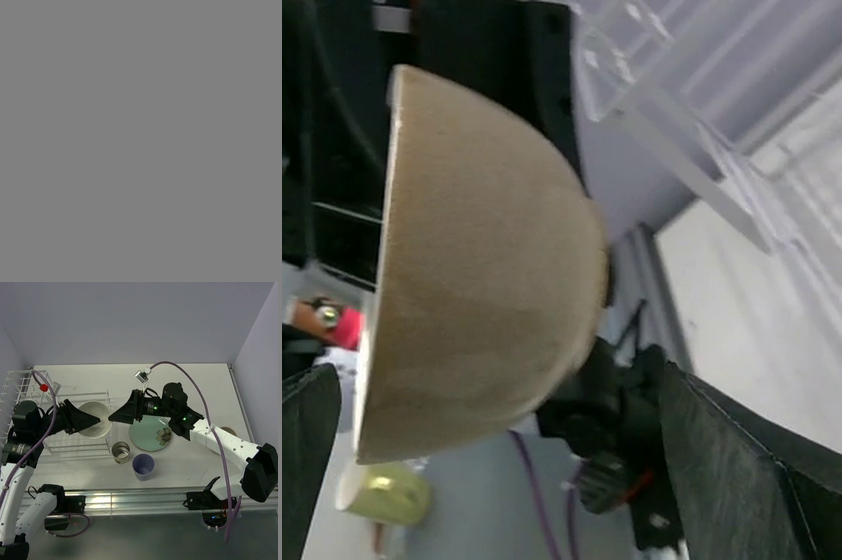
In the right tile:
How far must you still advance to be level with the bowl at pixel <478, 291>? In cm, please. Number only. Answer: 0.7
For alignment with the bowl at pixel <478, 291>, what lateral step should the arm take? In cm, please. Answer: 0.4 left
